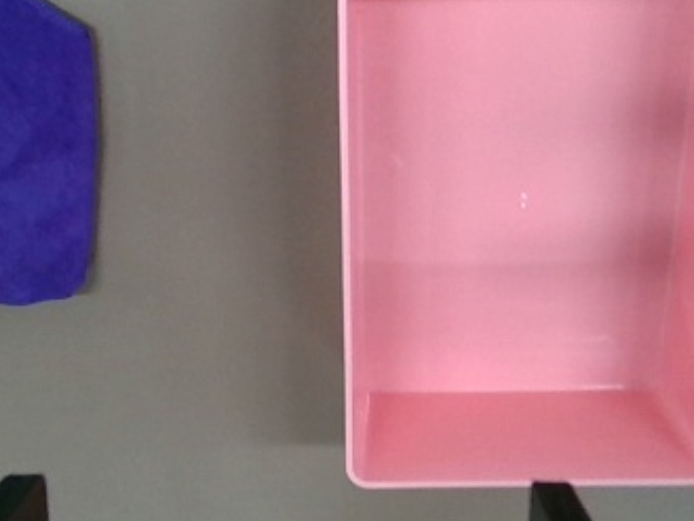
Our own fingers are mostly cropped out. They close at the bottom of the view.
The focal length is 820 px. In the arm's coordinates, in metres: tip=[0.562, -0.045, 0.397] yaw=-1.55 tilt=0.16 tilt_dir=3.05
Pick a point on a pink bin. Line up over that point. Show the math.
Pink bin: pixel (560, 127)
Going straight down, the gripper lands at: (335, 159)
Error right in the image ≈ 0.148 m
Error up in the image ≈ -0.003 m
Image right, in the arm's axes = (cos(yaw), sin(yaw)) = (cos(-1.55), sin(-1.55)) = (0.021, -1.000)
Image up, in the arm's axes = (-sin(yaw), cos(yaw)) = (1.000, 0.021)
Move = error right × image right + error up × image up = 0.148 × (0.021, -1.000) + (-0.003) × (1.000, 0.021) = (0.000, -0.148) m
Goal = tip + move = (0.562, -0.045) + (0.000, -0.148) = (0.562, -0.193) m
Distance to move = √(0.000² + (-0.148)²) = 0.148 m
Lined up before moving (within 0.02 m)? 0.148 ≥ 0.02, so no
